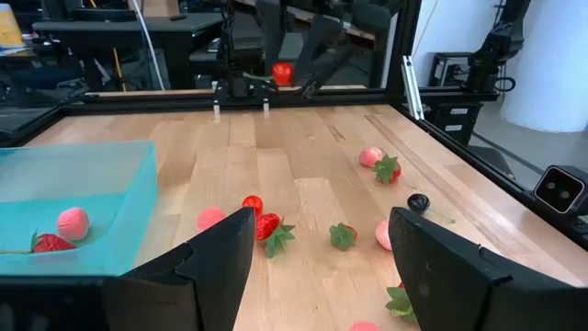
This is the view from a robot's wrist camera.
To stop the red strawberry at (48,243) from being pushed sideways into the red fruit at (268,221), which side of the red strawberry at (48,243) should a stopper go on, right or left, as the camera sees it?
right
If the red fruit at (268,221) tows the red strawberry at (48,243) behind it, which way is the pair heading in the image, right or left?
right
